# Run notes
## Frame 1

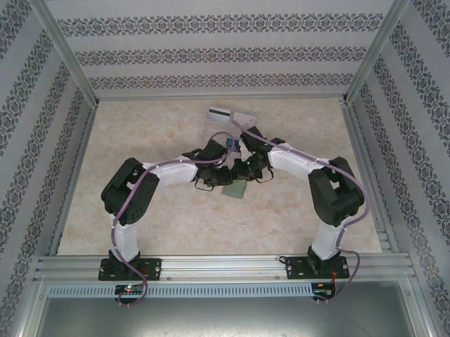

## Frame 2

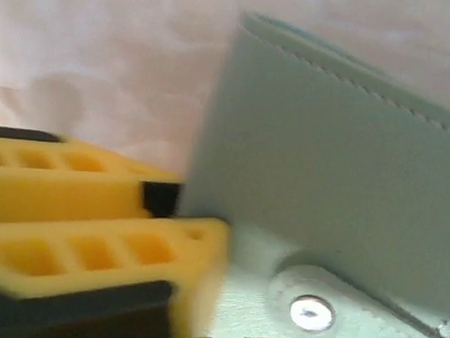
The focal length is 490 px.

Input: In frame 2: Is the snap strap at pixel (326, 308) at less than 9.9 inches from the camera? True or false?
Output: true
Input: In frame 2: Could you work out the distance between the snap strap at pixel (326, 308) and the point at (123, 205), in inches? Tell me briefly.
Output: About 2.1 inches apart.
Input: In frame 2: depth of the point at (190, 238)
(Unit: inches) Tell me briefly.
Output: About 4.1 inches.
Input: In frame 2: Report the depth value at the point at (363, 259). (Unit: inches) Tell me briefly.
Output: It's roughly 4.0 inches from the lens.
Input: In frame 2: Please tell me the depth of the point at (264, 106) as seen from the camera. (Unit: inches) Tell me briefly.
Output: Somewhere near 4.1 inches.
